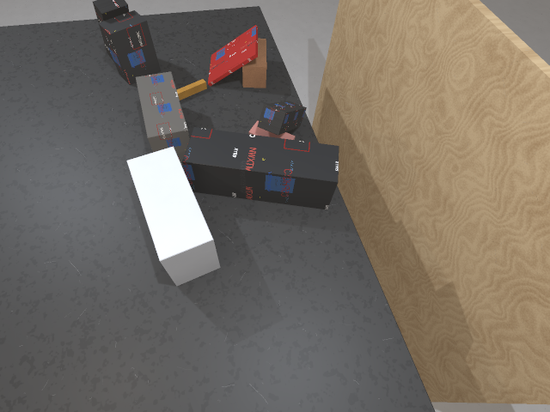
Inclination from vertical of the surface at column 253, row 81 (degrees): 0
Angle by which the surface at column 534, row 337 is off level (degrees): 90
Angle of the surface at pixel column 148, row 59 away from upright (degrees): 0
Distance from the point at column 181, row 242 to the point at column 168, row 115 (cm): 26
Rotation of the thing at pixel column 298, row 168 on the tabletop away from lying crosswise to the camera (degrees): 7
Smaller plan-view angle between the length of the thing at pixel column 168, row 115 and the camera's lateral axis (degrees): 71
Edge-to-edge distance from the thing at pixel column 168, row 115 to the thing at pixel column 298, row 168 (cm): 1
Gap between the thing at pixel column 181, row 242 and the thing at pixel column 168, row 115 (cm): 5
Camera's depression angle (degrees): 59
